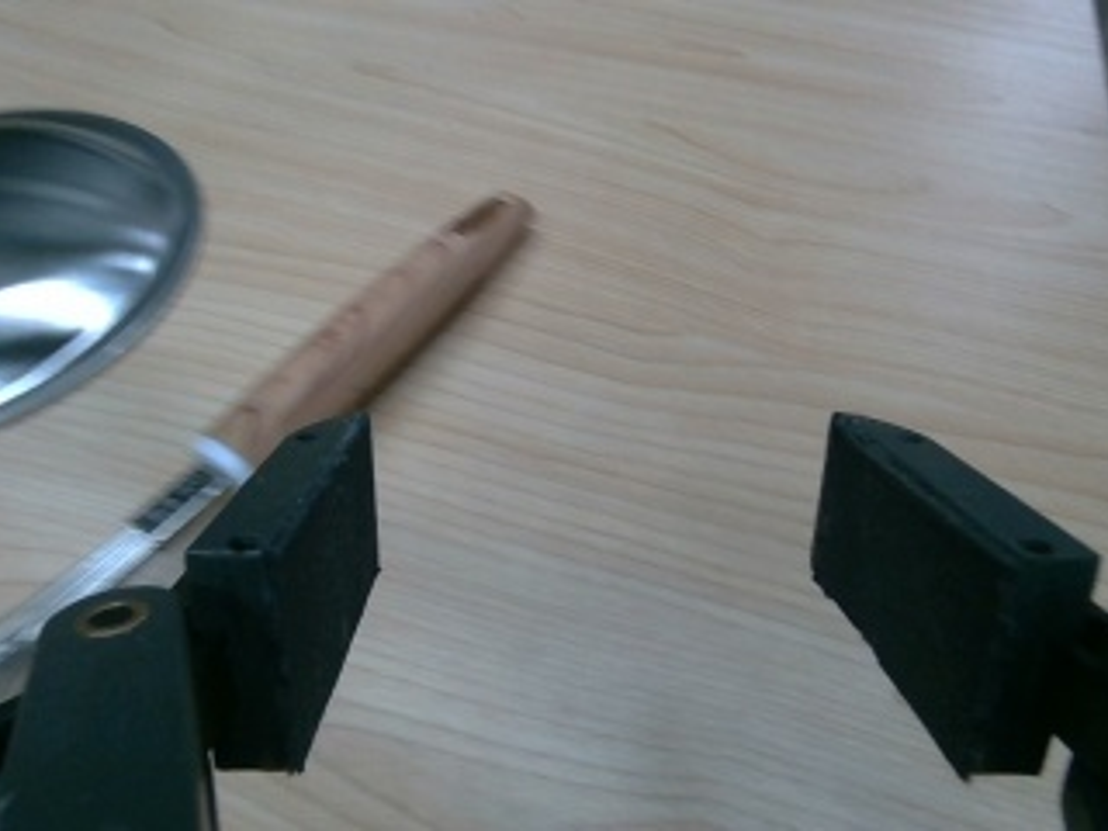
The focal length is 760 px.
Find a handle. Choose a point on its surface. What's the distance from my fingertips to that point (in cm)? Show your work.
Where the fingertips would meet: pixel (591, 459), depth: about 11.2 cm
Handle: pixel (368, 337), depth: about 18.9 cm
Forward = object depth - fingertip depth = 18.9 - 11.2 = 7.7 cm
Right of the fingertips: about -5.0 cm
Down from the fingertips: about -2.6 cm
Total distance = sqrt(forward^2 + right^2 + down^2) = sqrt(7.7^2 + (-5.0)^2 + (-2.6)^2) = 9.5 cm
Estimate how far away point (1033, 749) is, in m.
0.072
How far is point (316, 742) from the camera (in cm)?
15.0
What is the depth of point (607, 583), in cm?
17.0
